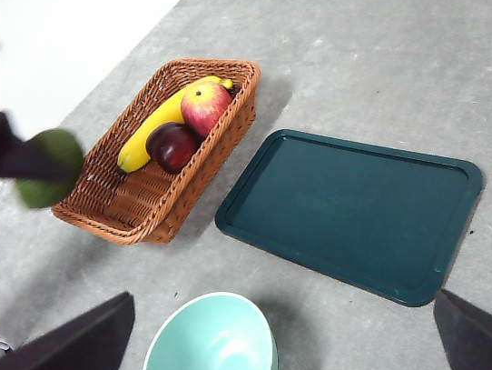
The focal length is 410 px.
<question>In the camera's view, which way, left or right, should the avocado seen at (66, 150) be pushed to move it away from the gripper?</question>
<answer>Left</answer>
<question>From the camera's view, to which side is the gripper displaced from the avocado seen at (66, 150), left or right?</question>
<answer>Right</answer>
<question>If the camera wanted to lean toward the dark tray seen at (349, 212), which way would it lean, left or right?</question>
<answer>Right</answer>
